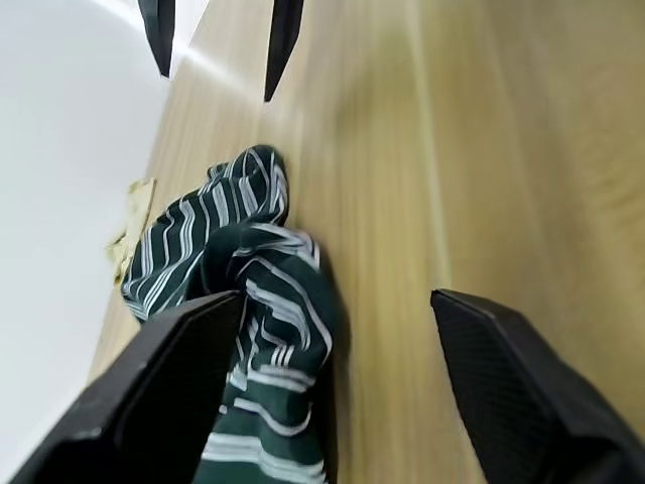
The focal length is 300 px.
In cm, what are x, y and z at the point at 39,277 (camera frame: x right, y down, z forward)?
(-54.0, 2.8, 56.7)

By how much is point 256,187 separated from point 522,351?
0.23m

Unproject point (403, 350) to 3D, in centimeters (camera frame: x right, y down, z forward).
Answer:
(3.4, 4.0, 13.8)

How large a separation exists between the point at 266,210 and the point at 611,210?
206 mm

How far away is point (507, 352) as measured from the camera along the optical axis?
0.198 ft

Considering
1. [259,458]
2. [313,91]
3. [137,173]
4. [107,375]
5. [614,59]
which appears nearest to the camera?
[107,375]

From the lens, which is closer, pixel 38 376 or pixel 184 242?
pixel 184 242

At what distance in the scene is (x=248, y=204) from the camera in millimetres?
254

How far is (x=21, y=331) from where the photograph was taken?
1.757 feet

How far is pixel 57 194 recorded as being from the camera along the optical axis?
1.985 ft

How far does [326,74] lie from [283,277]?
0.618ft

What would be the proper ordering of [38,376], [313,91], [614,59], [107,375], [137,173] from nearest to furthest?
[107,375], [614,59], [313,91], [38,376], [137,173]

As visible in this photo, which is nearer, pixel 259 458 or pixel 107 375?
pixel 107 375

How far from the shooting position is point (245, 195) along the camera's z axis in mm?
255

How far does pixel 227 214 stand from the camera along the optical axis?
0.857ft

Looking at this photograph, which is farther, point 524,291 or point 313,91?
point 313,91

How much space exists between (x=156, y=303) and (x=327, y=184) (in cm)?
16.7

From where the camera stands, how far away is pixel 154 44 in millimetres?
186

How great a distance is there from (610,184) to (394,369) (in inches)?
4.14

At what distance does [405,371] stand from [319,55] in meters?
0.27

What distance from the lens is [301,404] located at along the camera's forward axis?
14.4 cm

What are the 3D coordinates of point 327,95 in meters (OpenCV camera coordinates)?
(-0.001, -0.135, 0.246)

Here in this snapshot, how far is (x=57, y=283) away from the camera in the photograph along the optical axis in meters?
0.58
